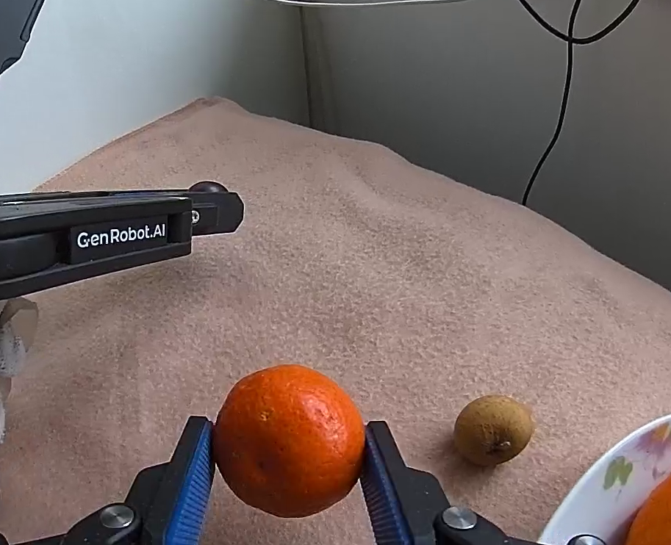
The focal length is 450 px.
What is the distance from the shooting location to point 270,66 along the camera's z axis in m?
0.425

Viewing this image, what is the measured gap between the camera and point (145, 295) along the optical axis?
0.688 feet

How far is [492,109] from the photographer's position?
0.358 meters

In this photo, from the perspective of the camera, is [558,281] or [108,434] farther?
[558,281]

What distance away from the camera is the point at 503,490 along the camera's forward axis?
14.0 cm

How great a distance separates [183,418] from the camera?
0.537 feet

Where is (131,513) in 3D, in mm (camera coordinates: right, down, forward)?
(-38, 45, 70)

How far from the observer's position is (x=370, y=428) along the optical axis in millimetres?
112

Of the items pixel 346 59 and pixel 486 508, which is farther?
pixel 346 59

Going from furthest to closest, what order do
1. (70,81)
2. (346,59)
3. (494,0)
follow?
(346,59)
(494,0)
(70,81)

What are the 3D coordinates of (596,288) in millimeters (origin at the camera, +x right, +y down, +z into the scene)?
(136, 5, 207)

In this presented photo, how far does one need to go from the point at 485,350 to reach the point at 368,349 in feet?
0.165

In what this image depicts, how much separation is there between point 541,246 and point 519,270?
0.028m

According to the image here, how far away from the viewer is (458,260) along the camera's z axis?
0.718 feet

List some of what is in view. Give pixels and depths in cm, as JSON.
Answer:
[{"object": "kiwi", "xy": [493, 430], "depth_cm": 13.8}, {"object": "mandarin", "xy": [289, 439], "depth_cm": 9.8}, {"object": "flowered bowl", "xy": [640, 434], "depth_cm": 12.0}]

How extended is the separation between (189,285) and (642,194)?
0.345 metres

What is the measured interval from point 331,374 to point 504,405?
0.070 m

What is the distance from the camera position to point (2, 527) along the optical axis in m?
0.120
